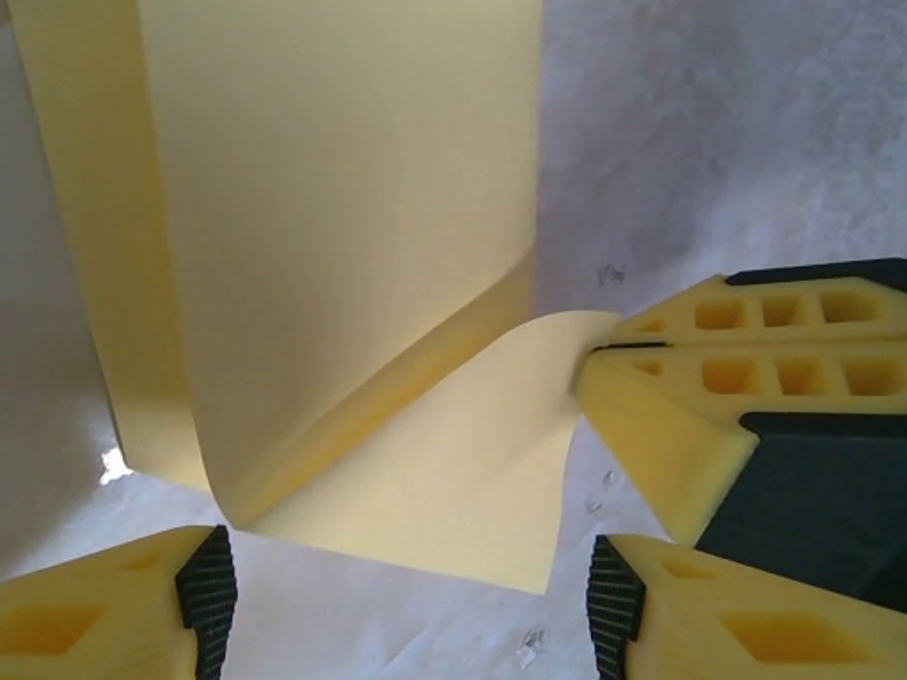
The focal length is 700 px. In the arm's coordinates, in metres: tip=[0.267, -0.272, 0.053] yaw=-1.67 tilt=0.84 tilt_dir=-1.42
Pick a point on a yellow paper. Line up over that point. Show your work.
Yellow paper: at (341, 27)
Where the gripper would land: (260, 476)
Error right in the image ≈ 0.021 m
Error up in the image ≈ 0.071 m
Image right, in the arm's axes = (cos(yaw), sin(yaw)) = (cos(-1.67), sin(-1.67)) = (-0.099, -0.995)
Image up, in the arm's axes = (-sin(yaw), cos(yaw)) = (0.995, -0.099)
Move = error right × image right + error up × image up = 0.021 × (-0.099, -0.995) + 0.071 × (0.995, -0.099) = (0.069, -0.028) m
Goal = tip + move = (0.267, -0.272) + (0.069, -0.028) = (0.336, -0.300) m
Distance to move = √(0.069² + (-0.028)²) = 0.074 m
Already lined up (within 0.02 m)? 0.074 ≥ 0.02, so no
